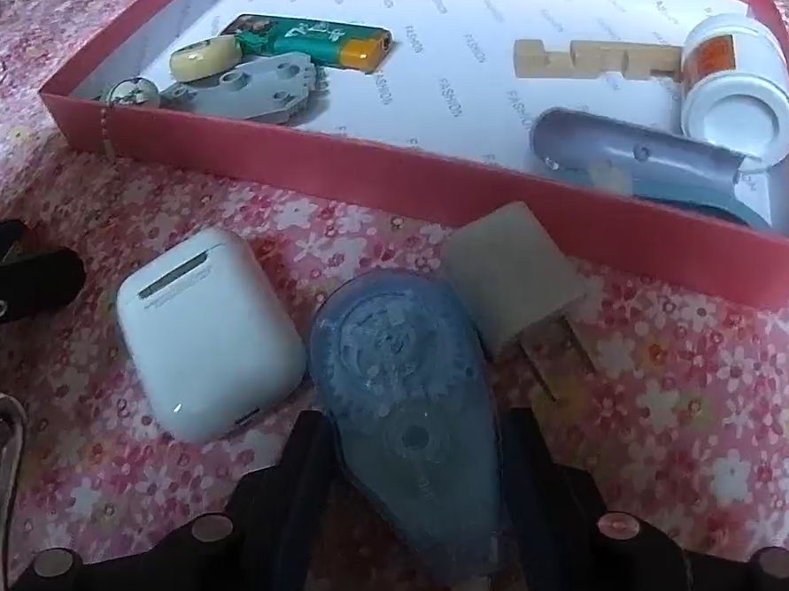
Considering only width, is the blue correction tape narrow enough to pass between fingers opened to 80 mm? Return a boolean.
Answer:
True
The blue correction tape stays put; if you carried the white earbud case at (213,343) there, would you move it right or left across the image?
Answer:
Right
